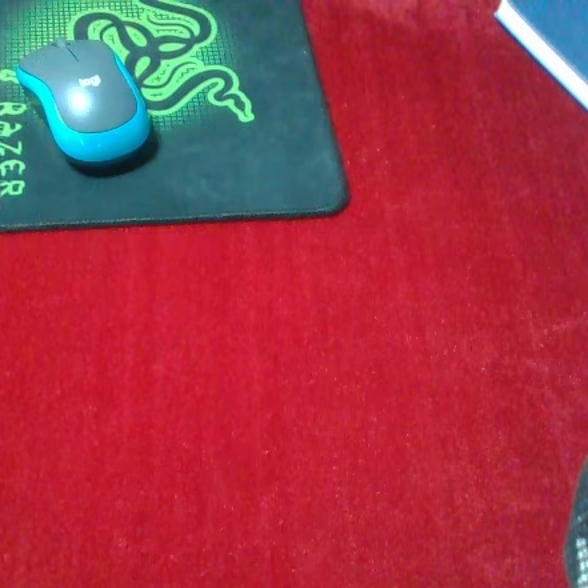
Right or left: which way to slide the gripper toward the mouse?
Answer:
left
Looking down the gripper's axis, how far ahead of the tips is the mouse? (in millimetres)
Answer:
336 mm
